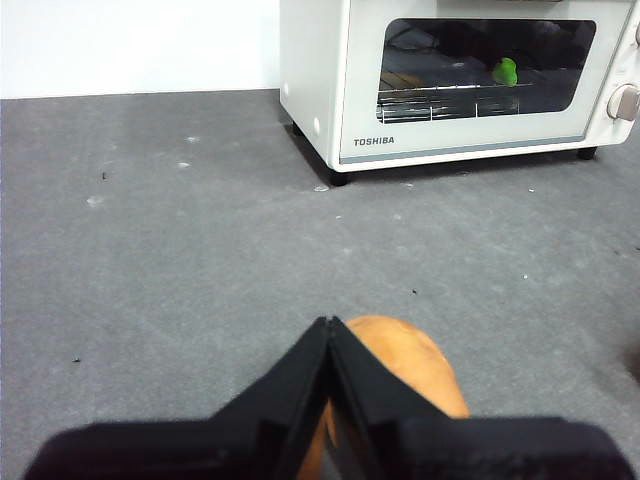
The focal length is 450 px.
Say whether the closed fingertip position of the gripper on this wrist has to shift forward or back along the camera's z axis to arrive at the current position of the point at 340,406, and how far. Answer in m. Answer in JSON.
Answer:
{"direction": "back", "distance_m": 0.021}

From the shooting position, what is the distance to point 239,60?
2.339ft

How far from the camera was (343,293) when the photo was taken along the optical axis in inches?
12.95

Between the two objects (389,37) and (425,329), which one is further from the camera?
(389,37)

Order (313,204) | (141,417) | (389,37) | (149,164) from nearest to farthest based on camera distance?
(141,417) < (389,37) < (313,204) < (149,164)

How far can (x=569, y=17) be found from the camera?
421 mm

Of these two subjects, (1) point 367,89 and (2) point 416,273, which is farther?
(1) point 367,89

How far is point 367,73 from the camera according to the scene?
390 mm

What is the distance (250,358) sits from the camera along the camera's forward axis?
275 mm

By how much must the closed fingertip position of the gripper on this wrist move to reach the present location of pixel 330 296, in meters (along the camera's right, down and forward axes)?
(0.001, 0.011, 0.202)

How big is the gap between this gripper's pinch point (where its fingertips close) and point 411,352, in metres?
0.094

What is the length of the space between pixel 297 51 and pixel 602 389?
16.09 inches

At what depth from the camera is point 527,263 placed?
1.221 ft

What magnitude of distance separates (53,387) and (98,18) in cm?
55.7

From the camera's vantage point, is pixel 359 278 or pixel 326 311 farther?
pixel 359 278

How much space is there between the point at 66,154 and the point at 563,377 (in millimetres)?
512

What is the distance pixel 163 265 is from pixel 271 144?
10.00 inches

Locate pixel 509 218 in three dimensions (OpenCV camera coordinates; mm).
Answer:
(172, -21, 430)

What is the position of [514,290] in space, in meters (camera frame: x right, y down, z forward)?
(0.140, 0.038, 0.343)

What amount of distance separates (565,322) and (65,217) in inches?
15.94

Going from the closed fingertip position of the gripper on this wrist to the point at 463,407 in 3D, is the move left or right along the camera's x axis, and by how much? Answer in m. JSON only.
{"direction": "right", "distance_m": 0.057}

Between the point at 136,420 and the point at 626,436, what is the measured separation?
0.853ft

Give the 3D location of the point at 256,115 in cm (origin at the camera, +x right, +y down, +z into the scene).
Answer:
(-10.0, -17.5, 63.6)

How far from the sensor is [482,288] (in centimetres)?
34.2

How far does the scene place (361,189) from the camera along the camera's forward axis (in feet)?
1.523

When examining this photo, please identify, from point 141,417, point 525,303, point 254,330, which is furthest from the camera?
point 525,303

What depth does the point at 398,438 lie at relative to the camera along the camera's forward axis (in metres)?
0.054
